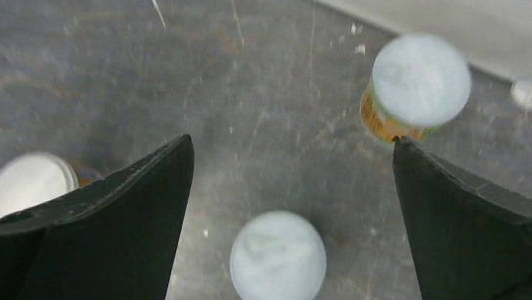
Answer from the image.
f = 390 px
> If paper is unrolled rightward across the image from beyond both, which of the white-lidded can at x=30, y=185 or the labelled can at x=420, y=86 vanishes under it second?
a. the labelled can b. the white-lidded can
a. the labelled can
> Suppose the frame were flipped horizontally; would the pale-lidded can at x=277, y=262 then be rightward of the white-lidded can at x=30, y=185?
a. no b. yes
a. no
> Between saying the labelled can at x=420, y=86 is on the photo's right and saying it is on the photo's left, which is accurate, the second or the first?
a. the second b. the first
b. the first
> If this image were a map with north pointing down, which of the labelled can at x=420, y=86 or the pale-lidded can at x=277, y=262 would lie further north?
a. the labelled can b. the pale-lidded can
b. the pale-lidded can
